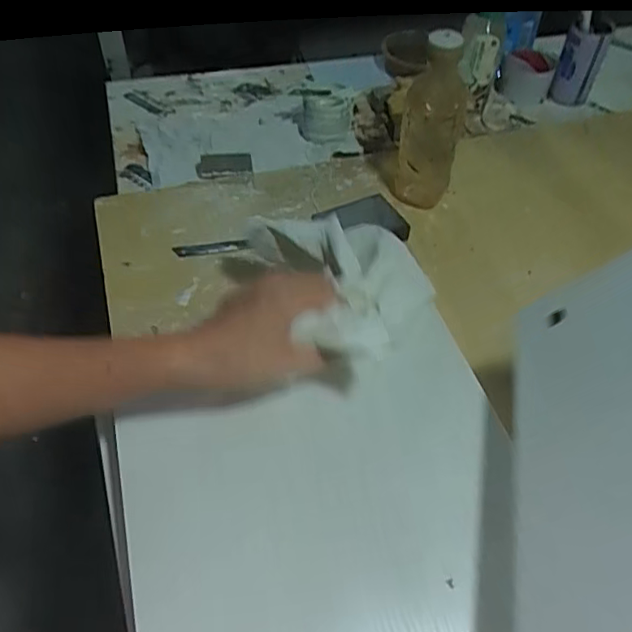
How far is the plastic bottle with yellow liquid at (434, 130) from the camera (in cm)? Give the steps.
Endpoints: (448, 28), (420, 208)
Actual size ≈ 20.2 cm
Size in pixels = √((448 − 420)² + (208 − 28)²) = 182 px
Focal length ≈ 590 px
Depth = focal length × actual size ÷ size in pixels = 590 × 20.2 ÷ 182 = 65.5 cm
